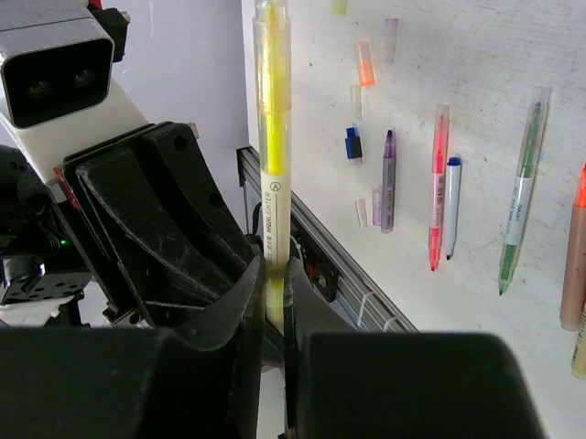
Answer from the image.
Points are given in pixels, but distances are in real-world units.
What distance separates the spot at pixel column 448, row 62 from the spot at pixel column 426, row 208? approximately 12.1 cm
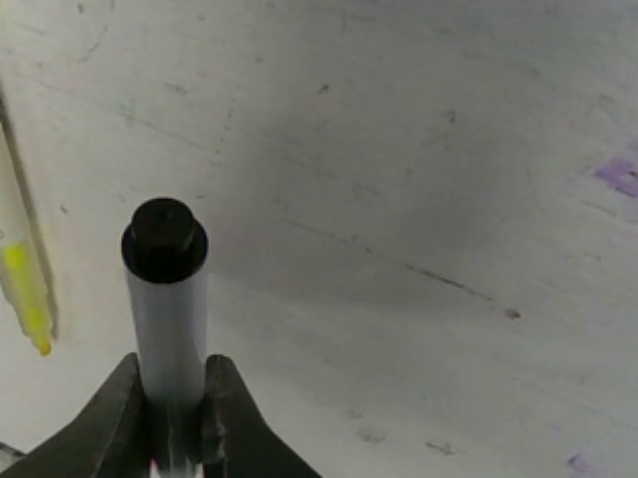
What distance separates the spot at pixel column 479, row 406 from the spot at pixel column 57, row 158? approximately 9.7 cm
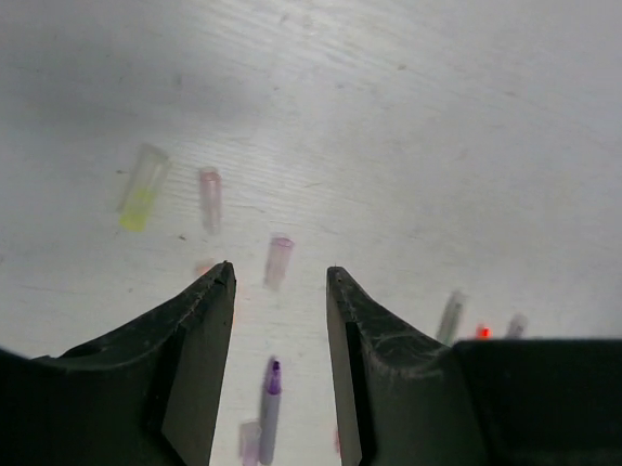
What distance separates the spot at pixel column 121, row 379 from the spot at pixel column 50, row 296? approximately 20.2 cm
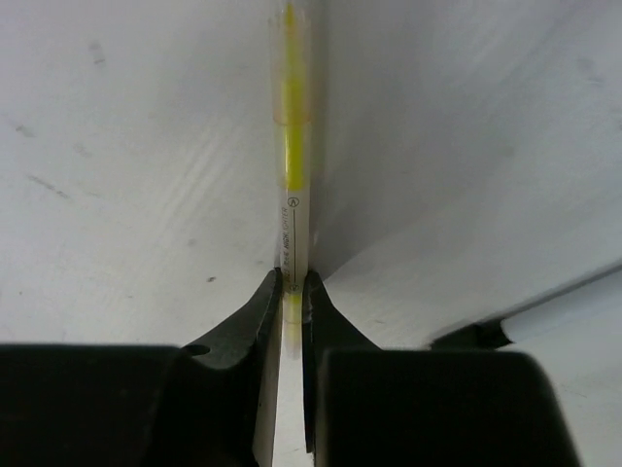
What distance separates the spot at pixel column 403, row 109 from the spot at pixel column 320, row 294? approximately 5.9 cm
